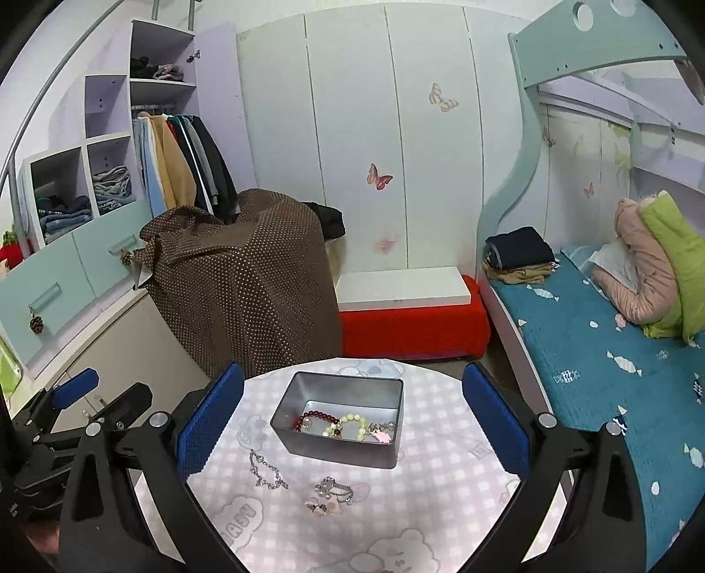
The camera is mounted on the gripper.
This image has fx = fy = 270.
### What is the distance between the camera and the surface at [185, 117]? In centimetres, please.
It's 90.9 centimetres away.

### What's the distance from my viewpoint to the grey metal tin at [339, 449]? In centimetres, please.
The depth is 26.0 centimetres.

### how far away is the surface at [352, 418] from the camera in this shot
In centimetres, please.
Roughly 33.7 centimetres.

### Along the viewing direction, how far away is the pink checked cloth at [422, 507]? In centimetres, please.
Around 21.5 centimetres.

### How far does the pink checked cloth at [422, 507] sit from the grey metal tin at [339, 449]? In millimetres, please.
About 118 millimetres.

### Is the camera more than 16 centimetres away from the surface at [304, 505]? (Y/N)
Y

